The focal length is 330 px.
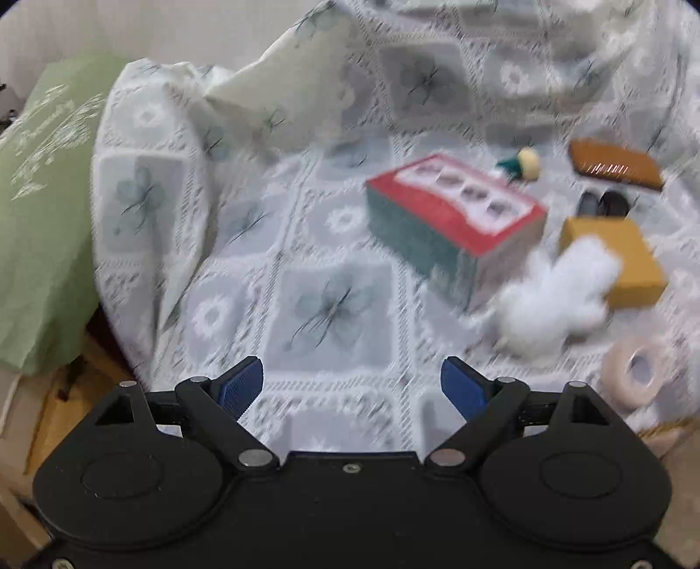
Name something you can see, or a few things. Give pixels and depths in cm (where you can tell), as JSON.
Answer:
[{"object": "brown flat case", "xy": [617, 163], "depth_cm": 31.0}, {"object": "green cover", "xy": [40, 209]}, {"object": "fluffy white cotton wad", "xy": [560, 293], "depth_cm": 18.6}, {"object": "small cream-headed green puff", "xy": [525, 163], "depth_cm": 32.7}, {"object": "tape roll", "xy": [637, 372]}, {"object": "yellow box", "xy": [625, 254], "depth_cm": 20.1}]

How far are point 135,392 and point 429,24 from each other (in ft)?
1.446

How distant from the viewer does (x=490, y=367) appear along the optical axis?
0.667 ft

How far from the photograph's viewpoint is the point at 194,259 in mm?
315

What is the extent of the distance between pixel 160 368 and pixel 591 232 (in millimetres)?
407

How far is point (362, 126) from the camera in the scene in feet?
1.376

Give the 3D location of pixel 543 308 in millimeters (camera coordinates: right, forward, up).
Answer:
(122, 184, -15)

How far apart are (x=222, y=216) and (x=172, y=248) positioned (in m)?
0.098

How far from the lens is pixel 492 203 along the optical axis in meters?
0.231

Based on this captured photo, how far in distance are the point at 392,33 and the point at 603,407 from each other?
0.411 meters

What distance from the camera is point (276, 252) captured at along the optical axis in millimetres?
316

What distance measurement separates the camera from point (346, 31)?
0.310 meters

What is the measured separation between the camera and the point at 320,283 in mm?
285

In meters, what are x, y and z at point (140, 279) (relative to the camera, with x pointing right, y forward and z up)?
(-0.200, 0.261, 0.005)

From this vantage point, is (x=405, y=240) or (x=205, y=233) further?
(x=205, y=233)

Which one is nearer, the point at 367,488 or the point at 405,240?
the point at 367,488

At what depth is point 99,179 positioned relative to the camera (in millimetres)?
233

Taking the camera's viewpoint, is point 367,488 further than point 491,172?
No
